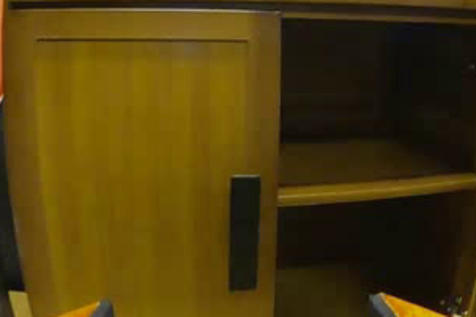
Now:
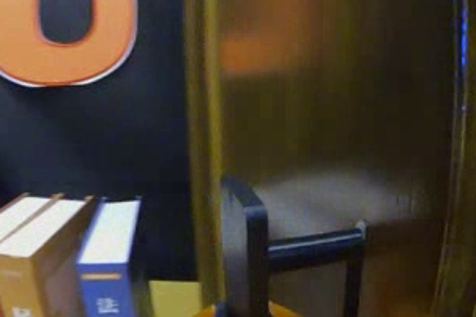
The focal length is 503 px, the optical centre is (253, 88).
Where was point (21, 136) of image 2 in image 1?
out of view
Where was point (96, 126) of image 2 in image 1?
out of view
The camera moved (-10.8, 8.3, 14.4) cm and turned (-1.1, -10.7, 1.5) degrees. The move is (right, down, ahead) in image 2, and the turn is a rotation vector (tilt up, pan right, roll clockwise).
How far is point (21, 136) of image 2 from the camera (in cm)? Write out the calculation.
Same point in image 1: out of view, so can't triangulate
Depth by eye ≈ 77.0 cm
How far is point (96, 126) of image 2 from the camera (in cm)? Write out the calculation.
Same point in image 1: out of view, so can't triangulate
Depth by eye ≈ 78.0 cm
